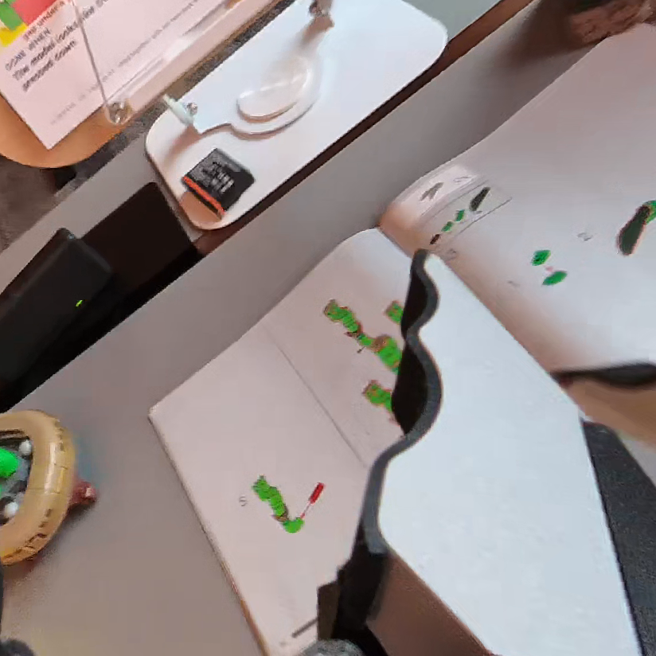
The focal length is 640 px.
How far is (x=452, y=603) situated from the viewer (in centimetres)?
7.0

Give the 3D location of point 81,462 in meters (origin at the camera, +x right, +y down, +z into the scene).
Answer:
(-0.177, 0.094, 0.428)

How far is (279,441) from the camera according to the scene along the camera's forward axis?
1.257 ft

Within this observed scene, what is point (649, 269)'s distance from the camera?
357 millimetres

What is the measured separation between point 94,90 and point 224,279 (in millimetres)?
160

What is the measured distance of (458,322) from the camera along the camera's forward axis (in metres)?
0.114

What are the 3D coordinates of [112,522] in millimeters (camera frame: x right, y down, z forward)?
(-143, 125, 398)

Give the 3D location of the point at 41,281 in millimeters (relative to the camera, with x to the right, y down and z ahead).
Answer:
(-219, -36, 447)

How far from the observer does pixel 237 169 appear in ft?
1.570

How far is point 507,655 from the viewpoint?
2.63 inches

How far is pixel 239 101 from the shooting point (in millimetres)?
517

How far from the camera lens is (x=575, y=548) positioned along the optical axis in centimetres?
7.9

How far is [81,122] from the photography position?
14.17 inches
